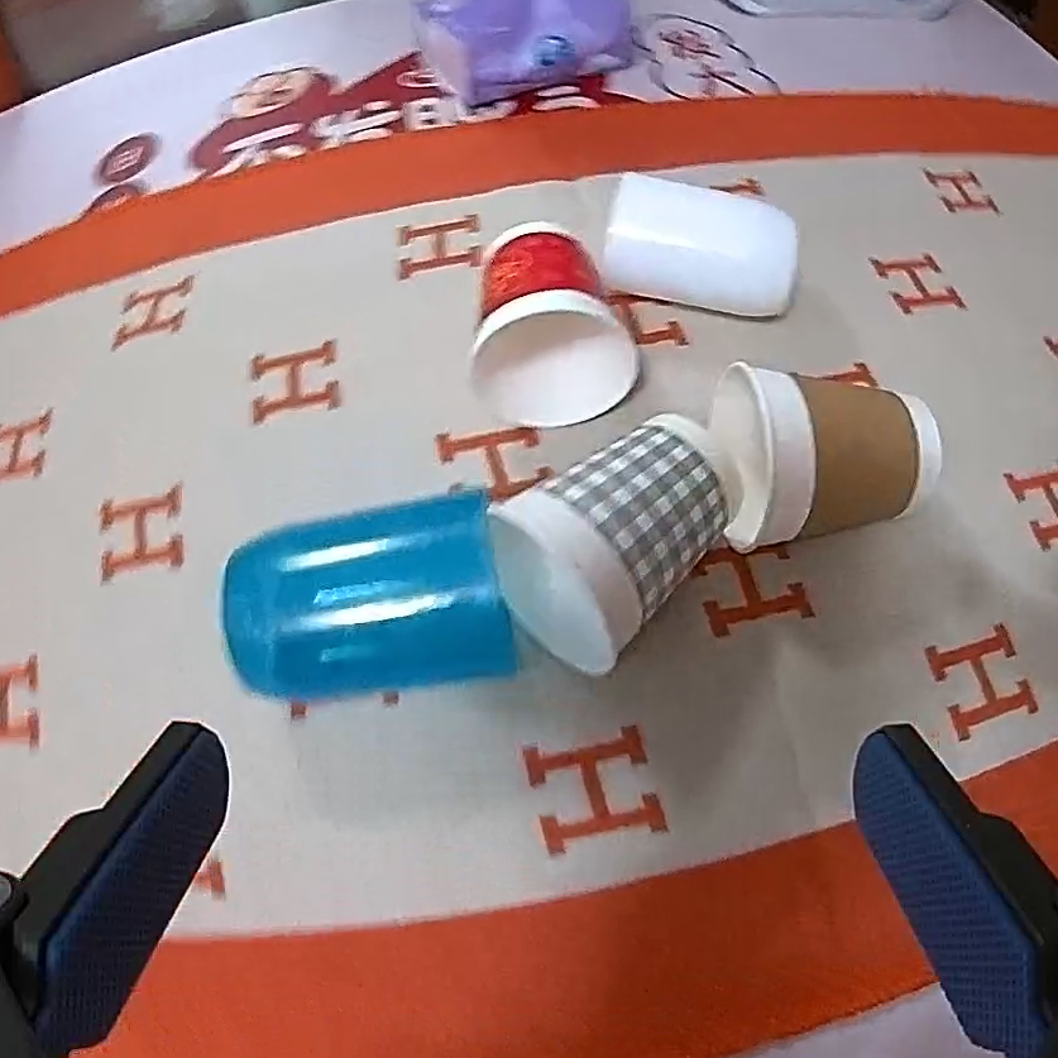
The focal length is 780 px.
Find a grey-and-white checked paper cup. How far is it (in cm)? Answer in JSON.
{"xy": [594, 545], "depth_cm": 25.7}
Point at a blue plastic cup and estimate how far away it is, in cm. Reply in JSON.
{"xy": [391, 597], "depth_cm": 26.2}
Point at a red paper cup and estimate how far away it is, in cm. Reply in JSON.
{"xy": [551, 352], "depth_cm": 33.1}
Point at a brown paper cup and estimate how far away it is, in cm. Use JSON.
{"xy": [875, 437], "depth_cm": 28.4}
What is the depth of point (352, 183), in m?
0.46
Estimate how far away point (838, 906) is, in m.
0.25
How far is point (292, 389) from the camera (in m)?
0.38
